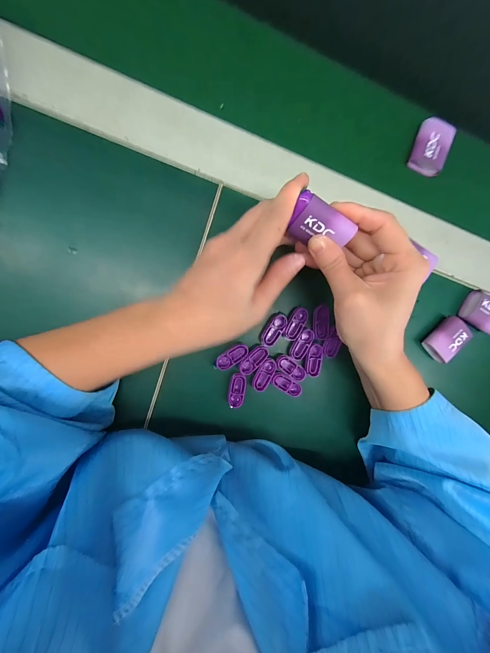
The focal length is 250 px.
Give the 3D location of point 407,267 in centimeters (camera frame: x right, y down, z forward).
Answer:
(11.1, -4.0, 17.3)

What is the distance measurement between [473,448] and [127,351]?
11.60 inches

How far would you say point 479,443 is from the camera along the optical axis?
0.22 metres

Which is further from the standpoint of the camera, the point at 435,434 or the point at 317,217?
the point at 435,434

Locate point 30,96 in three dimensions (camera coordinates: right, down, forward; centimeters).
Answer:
(-17.2, -18.4, 20.4)

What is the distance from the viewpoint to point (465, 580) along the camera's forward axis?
17.4 centimetres

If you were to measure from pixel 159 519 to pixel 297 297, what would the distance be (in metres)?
0.22

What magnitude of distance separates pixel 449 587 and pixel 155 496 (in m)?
0.20

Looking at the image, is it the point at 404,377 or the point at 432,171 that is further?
the point at 432,171

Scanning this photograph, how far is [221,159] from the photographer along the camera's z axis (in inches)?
9.17

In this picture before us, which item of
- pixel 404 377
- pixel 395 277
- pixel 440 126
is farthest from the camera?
pixel 440 126

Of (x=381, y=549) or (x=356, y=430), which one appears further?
(x=356, y=430)

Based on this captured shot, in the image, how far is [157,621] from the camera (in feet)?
0.45

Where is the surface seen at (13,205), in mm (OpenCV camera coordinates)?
(-202, -105, 222)

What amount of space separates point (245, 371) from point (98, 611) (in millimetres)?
175

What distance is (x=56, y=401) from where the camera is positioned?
0.17m

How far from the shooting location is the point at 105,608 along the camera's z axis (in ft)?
0.43

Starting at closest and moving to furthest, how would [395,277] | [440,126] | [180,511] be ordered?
[180,511] → [395,277] → [440,126]

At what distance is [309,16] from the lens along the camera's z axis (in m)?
0.36

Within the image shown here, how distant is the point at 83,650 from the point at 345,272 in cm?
24.7

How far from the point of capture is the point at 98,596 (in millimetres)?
129

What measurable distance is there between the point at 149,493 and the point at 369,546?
16.7 cm

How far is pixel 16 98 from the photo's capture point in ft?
0.66
